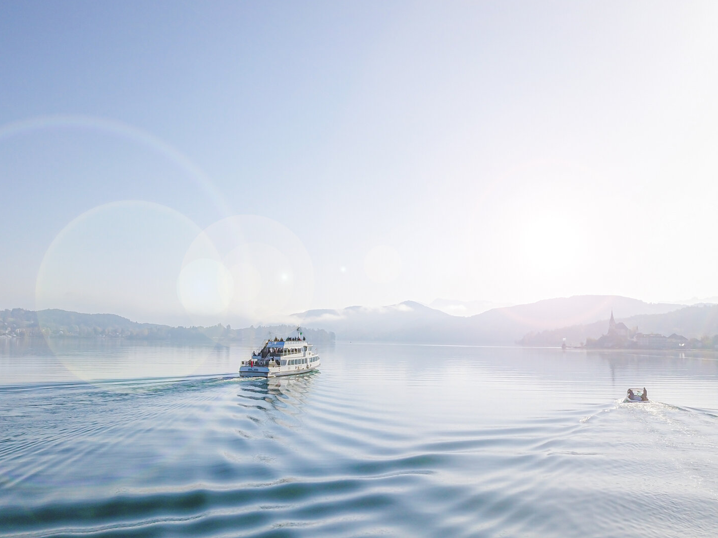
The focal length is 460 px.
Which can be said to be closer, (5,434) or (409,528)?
(409,528)

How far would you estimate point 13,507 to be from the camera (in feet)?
46.0

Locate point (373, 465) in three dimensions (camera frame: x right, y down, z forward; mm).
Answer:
(634, 9091, 21101)

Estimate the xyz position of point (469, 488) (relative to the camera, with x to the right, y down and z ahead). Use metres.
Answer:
(4.30, 8.70, 18.22)

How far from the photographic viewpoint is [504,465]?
72.6 feet

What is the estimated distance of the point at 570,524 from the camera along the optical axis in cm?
1543

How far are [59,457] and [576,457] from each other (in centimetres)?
2533

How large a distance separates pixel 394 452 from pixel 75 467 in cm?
1479

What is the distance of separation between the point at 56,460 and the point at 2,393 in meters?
27.7

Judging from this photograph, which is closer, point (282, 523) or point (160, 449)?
point (282, 523)

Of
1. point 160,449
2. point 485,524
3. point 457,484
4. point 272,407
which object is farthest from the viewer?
point 272,407

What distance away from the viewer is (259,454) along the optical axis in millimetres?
22454

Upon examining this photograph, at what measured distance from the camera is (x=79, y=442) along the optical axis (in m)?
23.2

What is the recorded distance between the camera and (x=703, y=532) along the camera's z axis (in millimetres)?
15512

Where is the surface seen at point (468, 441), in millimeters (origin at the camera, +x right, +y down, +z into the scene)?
(6448, 10352, 27600)

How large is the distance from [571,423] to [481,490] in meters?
21.1

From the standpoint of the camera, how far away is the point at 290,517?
47.0 ft

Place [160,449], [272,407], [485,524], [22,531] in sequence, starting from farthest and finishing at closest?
1. [272,407]
2. [160,449]
3. [485,524]
4. [22,531]

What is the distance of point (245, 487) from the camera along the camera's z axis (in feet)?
55.9

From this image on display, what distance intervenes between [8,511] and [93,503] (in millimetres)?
2311

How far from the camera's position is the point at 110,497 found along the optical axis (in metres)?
15.4

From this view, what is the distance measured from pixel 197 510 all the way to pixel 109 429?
15.8 m

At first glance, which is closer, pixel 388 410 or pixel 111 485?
pixel 111 485
